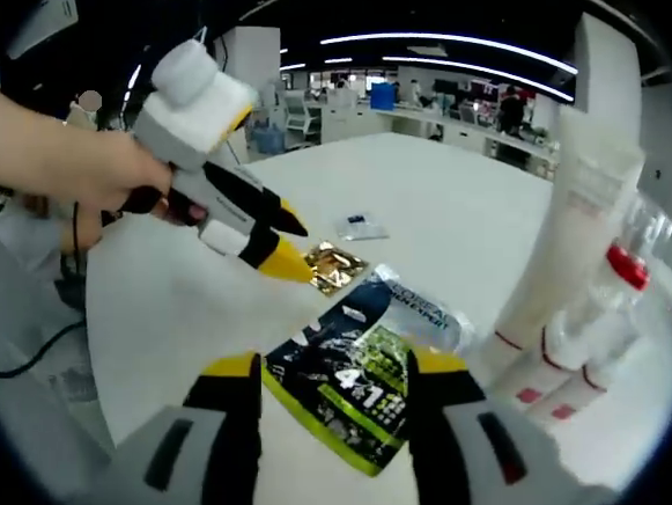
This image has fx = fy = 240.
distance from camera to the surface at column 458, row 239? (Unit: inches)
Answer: About 11.8 in from the camera.
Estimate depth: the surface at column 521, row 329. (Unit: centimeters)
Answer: It's about 12.0 cm away.
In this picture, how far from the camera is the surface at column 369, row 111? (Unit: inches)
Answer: The surface at column 369, row 111 sits about 91.5 in away.
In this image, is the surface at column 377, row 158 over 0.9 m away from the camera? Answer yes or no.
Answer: no
